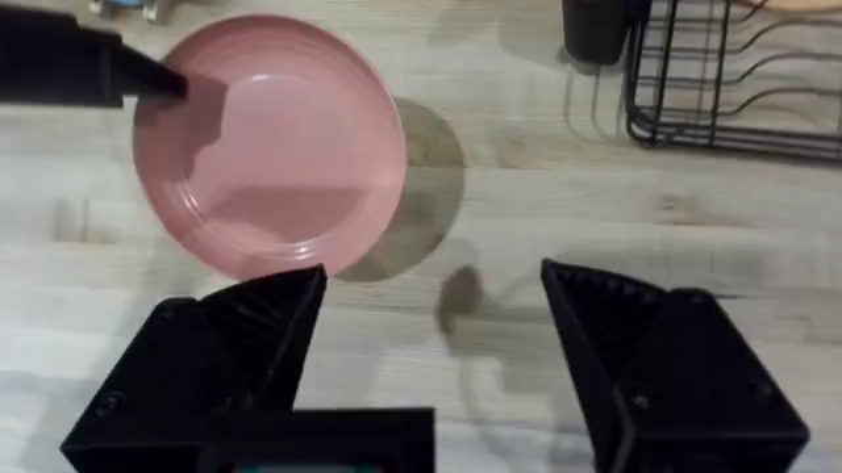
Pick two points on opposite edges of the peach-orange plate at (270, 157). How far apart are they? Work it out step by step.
True size ≈ 17.7 cm
Edges: (134, 155), (403, 136)
Apparent size = √((403 − 134)² + (155 − 136)²) = 270 px
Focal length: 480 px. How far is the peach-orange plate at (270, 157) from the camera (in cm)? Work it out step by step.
Depth = focal length × true size ÷ apparent size = 480 × 17.7 ÷ 270 = 31.5 cm
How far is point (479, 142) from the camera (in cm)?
44.6
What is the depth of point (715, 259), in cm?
39.9
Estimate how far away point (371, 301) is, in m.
0.45
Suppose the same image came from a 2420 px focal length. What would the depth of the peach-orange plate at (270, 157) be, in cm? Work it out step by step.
Depth = focal length × true size ÷ apparent size = 2420 × 17.7 ÷ 270 = 158.6 cm
